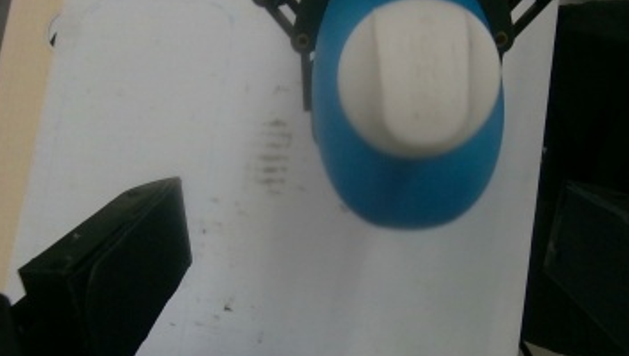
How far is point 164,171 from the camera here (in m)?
0.387

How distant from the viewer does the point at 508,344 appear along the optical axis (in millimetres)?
314

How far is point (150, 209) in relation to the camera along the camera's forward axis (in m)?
0.078

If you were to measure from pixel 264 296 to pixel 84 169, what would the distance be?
230 millimetres

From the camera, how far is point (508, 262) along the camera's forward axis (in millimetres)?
320

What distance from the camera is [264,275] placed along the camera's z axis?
357mm

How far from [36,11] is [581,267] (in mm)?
569

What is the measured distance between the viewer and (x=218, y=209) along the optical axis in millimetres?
372

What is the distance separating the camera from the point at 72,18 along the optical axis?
1.401 feet

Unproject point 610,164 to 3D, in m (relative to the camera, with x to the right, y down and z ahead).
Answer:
(0.322, -0.015, 0.407)

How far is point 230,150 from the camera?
37.6 centimetres

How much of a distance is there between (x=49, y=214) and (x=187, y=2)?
0.865 ft

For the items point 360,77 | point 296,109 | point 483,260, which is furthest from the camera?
point 296,109

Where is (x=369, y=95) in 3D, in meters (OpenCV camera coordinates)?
(0.011, -0.017, 0.078)

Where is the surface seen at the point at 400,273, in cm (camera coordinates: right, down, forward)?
(7.5, 8.4, 33.5)

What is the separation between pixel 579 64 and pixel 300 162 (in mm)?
334

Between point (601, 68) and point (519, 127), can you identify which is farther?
point (601, 68)

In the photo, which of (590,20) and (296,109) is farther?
(590,20)

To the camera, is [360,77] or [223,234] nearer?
[360,77]

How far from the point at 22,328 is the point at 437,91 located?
7.9cm

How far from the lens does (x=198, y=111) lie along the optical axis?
387 millimetres

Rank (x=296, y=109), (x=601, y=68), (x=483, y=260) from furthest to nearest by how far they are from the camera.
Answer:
(x=601, y=68) → (x=296, y=109) → (x=483, y=260)

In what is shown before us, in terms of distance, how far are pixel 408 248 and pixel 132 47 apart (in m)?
0.346
